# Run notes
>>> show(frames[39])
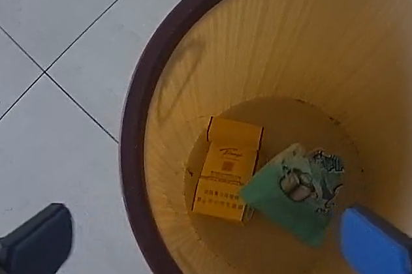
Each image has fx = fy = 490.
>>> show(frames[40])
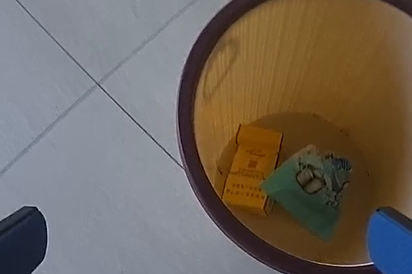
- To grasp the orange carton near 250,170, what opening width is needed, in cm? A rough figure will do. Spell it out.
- five centimetres
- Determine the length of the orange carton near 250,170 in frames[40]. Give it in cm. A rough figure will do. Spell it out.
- ten centimetres
